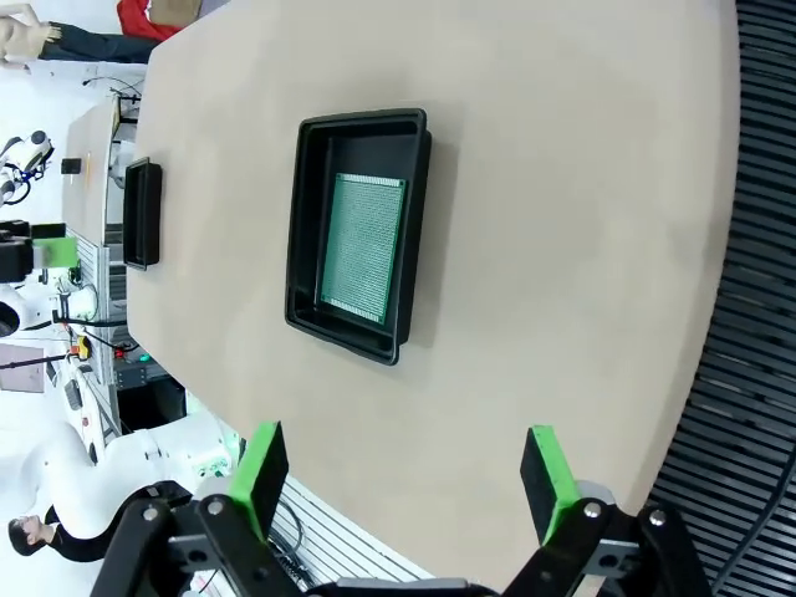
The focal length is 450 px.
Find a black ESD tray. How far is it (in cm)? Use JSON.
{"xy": [386, 143], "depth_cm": 35.2}
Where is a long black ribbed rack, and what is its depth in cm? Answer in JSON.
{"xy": [730, 448], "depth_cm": 19.5}
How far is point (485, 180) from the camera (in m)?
0.303
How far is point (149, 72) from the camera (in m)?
0.692
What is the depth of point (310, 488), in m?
0.468
